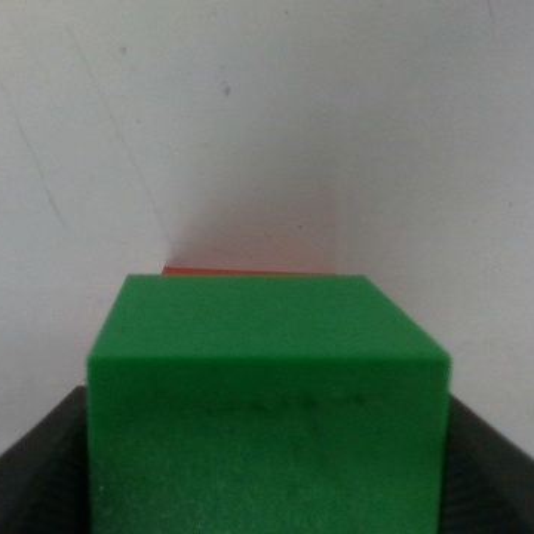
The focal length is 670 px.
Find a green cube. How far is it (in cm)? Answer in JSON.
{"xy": [267, 377], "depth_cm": 9.4}
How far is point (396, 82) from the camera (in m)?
0.18
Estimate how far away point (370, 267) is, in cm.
18.9
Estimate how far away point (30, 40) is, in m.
0.17
